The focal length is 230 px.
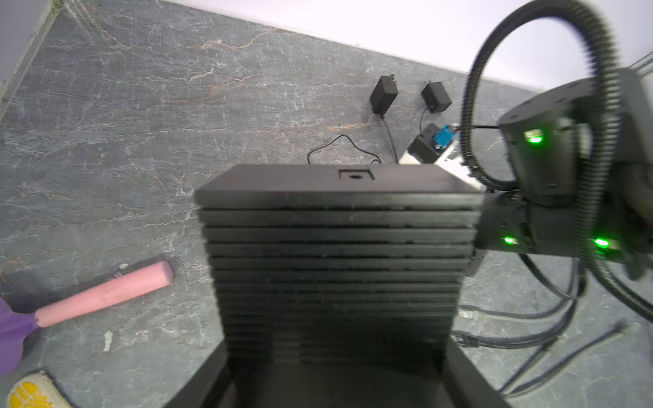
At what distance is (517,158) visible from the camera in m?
0.177

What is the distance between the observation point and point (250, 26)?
41.2 cm

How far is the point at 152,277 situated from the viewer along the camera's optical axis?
239 millimetres

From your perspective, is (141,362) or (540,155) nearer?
(540,155)

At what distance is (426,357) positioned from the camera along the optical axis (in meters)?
0.066

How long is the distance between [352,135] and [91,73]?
378mm

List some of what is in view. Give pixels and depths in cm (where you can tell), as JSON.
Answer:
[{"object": "black ribbed box", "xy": [339, 254]}, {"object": "pink handle", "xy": [102, 293], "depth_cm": 22.3}]

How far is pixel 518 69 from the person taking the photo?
21.67 inches

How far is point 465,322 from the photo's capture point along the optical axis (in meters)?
0.334

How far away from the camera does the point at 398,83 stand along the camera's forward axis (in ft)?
1.505

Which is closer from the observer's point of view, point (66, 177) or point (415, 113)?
point (66, 177)

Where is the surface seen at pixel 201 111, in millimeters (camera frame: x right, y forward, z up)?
(-190, 337, 123)

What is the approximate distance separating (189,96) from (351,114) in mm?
254

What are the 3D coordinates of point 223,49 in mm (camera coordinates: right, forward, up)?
(-178, 380, 235)

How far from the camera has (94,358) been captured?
0.227 meters

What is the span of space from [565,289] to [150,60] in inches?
29.99

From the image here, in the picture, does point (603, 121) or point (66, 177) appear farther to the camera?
point (66, 177)

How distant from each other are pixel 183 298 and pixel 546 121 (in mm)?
361
